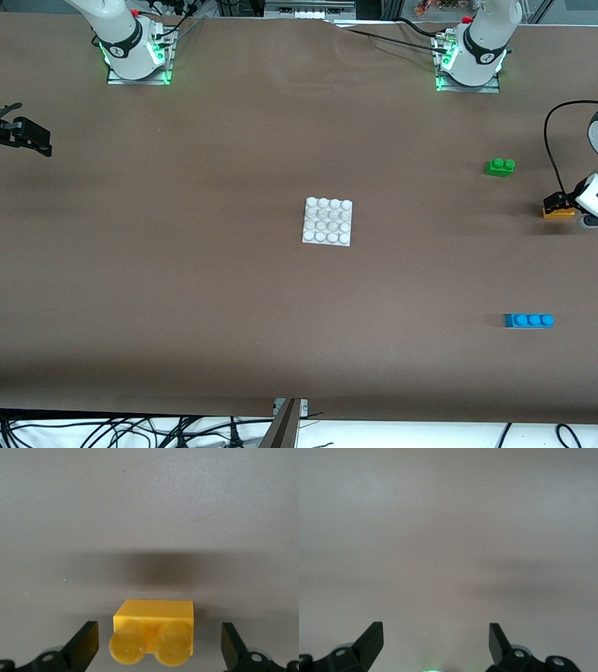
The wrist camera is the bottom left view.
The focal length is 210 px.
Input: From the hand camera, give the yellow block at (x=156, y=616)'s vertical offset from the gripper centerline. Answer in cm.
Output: up: 0.9 centimetres
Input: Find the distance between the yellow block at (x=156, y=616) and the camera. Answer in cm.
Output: 16.2 centimetres
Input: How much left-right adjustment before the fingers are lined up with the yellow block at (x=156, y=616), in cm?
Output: left: 0.3 centimetres
